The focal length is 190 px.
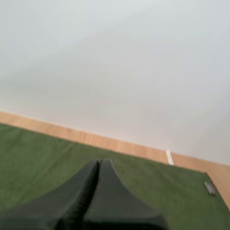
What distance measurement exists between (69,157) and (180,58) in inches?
12.89

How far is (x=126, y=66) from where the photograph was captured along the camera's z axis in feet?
1.405

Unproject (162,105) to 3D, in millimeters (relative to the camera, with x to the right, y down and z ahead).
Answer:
(118, -24, 457)

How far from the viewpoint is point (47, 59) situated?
1.440 ft

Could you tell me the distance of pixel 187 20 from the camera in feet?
1.245

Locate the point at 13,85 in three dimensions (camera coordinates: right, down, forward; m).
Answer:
(-0.254, -0.073, 0.474)

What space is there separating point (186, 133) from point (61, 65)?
35.7 cm

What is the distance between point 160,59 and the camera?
41.5cm

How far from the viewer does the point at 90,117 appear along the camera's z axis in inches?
19.20

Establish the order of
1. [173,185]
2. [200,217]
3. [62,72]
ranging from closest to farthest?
1. [200,217]
2. [173,185]
3. [62,72]

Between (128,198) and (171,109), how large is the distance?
0.419 meters

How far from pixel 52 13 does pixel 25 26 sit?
0.230ft

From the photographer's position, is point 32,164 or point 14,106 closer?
point 32,164

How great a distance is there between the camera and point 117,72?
17.16 inches

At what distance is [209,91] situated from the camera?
0.434 meters

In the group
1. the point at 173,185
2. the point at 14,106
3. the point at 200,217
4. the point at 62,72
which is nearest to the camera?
the point at 200,217

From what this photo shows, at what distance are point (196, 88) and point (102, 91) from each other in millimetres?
225

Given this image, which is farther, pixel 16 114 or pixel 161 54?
pixel 16 114

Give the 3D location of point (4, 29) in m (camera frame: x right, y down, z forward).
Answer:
(-0.245, -0.189, 0.421)

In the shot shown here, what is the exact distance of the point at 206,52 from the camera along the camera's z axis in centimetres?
40.1

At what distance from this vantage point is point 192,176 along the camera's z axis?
1.427 ft

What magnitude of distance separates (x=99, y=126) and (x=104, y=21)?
250 millimetres

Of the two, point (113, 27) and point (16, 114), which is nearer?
point (113, 27)
